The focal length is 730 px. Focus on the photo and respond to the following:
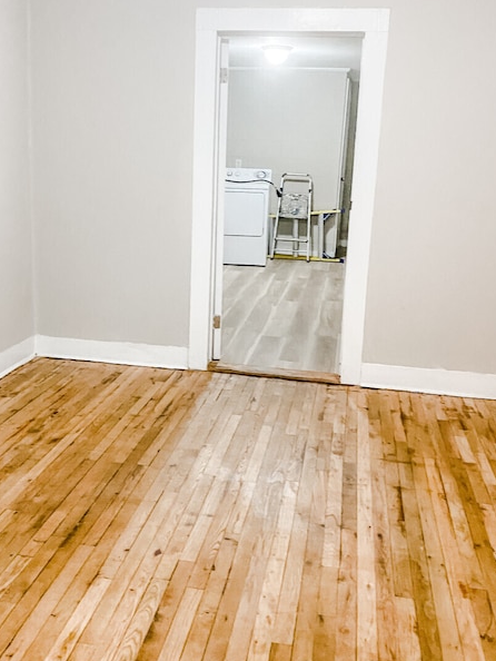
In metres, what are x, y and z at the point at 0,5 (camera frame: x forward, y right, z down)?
(3.88, -1.35, -1.78)

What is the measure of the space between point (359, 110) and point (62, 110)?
5.80 feet

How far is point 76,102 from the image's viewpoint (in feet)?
14.1

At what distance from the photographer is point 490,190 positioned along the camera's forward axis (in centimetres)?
403

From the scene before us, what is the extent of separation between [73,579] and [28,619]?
0.23 metres

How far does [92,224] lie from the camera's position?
4.45m

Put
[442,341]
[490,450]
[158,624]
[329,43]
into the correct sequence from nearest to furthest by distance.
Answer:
[158,624] → [490,450] → [442,341] → [329,43]

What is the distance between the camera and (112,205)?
440 centimetres

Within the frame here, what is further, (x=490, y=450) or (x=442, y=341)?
(x=442, y=341)

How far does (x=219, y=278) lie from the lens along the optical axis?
4.61 metres

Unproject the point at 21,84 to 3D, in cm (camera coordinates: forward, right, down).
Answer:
(421, -134, -146)

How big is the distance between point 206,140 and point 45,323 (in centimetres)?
157

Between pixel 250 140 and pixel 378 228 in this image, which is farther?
pixel 250 140

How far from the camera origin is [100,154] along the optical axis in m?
4.34

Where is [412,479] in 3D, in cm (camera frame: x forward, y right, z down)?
(324, 72, 65)

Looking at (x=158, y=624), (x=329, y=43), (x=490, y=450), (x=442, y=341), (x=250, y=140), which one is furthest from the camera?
(x=250, y=140)

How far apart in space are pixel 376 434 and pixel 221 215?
168 centimetres

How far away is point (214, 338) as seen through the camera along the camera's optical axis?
465 centimetres

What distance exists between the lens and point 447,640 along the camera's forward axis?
7.23ft

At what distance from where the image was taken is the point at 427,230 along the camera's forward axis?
163 inches

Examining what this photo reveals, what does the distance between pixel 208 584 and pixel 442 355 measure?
2357 mm

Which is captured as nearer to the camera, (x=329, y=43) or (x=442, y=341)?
(x=442, y=341)

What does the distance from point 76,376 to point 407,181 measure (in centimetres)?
224
